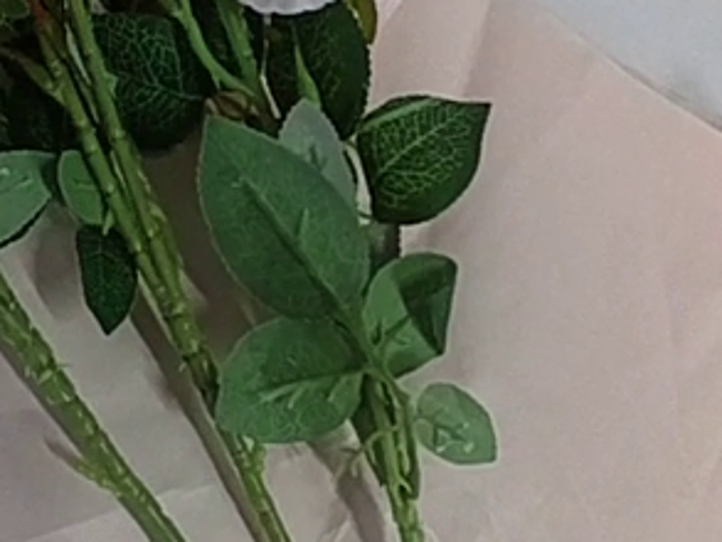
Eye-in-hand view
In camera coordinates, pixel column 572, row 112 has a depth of 0.299 meters.
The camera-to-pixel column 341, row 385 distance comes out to 0.201 meters.
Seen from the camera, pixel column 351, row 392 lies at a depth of 0.202 meters.
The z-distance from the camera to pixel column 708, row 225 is 0.321 meters.
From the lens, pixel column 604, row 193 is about 0.298 meters away.
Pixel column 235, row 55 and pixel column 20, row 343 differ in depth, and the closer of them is pixel column 20, row 343.
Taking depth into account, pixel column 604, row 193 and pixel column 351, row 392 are 0.145 meters apart.
